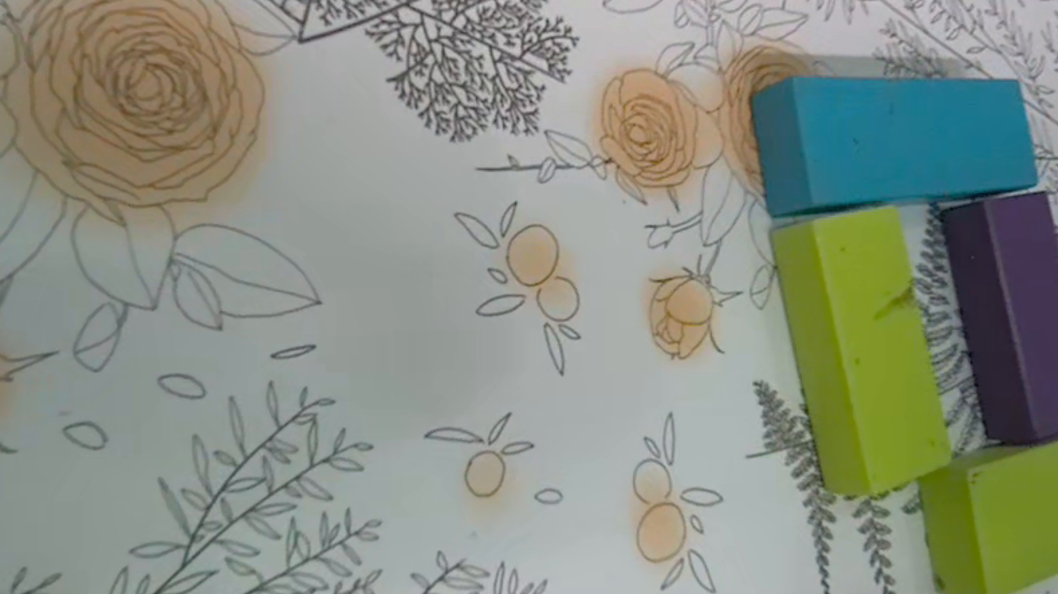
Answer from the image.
Camera distance of the long lime block at [845, 262]?
(A) 8.2 inches (B) 17.5 inches (C) 1.8 inches (D) 3.8 inches
=> (A) 8.2 inches
I'm curious how wide the long lime block at [845, 262] is.
(A) 1.3 inches (B) 0.3 inches (C) 0.7 inches
=> (A) 1.3 inches
What's the straight distance from the purple block at [1006, 262] over to the long lime block at [845, 262]?
(A) 1.5 inches (B) 5.8 inches (C) 3.7 inches (D) 2.4 inches
=> (D) 2.4 inches
